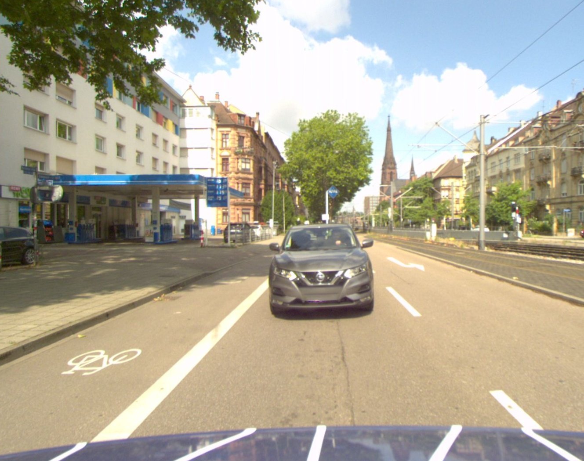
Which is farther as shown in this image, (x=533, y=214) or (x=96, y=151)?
(x=533, y=214)

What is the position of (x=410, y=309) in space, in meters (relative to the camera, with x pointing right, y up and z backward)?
(2.28, -1.51, -7.46)

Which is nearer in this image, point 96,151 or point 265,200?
point 96,151

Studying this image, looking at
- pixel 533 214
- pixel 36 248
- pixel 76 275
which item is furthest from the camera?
pixel 533 214

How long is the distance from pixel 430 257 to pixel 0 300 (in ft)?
47.3

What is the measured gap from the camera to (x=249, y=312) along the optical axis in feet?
26.3

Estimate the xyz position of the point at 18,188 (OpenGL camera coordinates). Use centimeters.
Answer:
(-1726, 270, -2689)

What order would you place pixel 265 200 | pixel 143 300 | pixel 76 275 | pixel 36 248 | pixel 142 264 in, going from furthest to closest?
pixel 265 200, pixel 142 264, pixel 36 248, pixel 76 275, pixel 143 300

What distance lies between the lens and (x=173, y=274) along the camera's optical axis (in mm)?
14072

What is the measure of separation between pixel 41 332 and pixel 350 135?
5992 centimetres

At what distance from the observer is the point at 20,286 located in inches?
428

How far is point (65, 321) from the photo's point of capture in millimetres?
7282

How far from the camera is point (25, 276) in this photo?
12695 millimetres

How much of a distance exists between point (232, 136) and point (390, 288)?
1999 inches

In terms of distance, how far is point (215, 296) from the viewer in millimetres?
10102

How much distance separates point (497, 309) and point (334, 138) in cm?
5497

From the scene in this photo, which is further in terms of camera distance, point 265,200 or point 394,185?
point 265,200

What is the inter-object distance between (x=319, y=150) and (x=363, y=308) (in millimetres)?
61529

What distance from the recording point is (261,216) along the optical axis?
221 ft

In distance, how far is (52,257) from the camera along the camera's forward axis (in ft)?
67.2

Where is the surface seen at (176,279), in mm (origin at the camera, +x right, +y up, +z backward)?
(-3489, -1506, -12649)

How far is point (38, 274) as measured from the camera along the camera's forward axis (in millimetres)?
13287

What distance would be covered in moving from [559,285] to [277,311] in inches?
272
